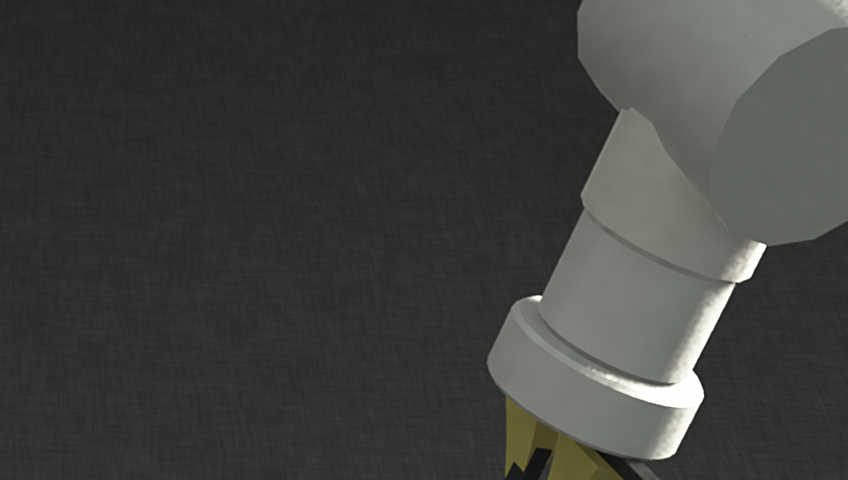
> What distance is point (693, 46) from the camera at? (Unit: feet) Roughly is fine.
2 ft
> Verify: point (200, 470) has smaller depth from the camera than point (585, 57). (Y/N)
N
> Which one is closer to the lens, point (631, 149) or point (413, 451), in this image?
point (631, 149)
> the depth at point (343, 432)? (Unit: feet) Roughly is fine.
9 ft
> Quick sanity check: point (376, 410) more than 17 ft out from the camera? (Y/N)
N
